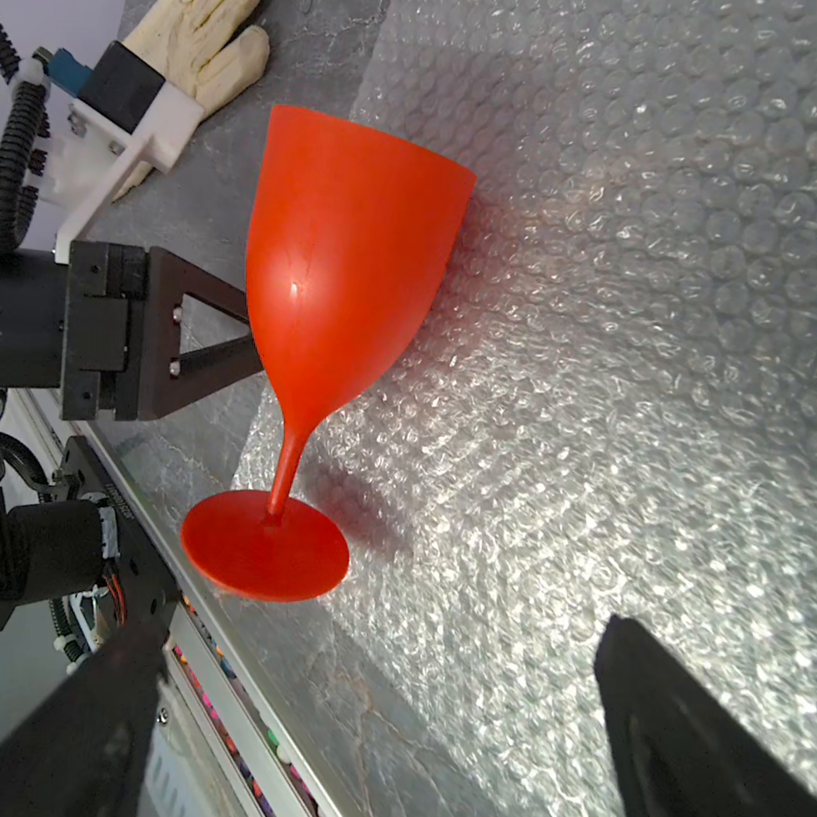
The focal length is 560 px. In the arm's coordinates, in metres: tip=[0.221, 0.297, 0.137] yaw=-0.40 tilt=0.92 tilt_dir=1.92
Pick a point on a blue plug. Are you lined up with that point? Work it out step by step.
Blue plug: pixel (67, 67)
Spot straight below the gripper: (623, 549)
Error right in the picture ~ -0.174 m
Error up in the picture ~ 0.175 m
Picture right, in the arm's axes = (cos(yaw), sin(yaw)) = (cos(-0.40), sin(-0.40)) = (0.921, -0.389)
Picture up, in the arm's axes = (-sin(yaw), cos(yaw)) = (0.389, 0.921)
Move = error right * picture right + error up * picture up = -0.174 * (0.921, -0.389) + 0.175 * (0.389, 0.921) = (-0.092, 0.229) m
Target = tip + move = (0.221, 0.297) + (-0.092, 0.229) = (0.129, 0.526) m
Distance to move = sqrt((-0.092)**2 + 0.229**2) = 0.247 m
Lined up (within 0.02 m)? 0.247 >= 0.02, so no
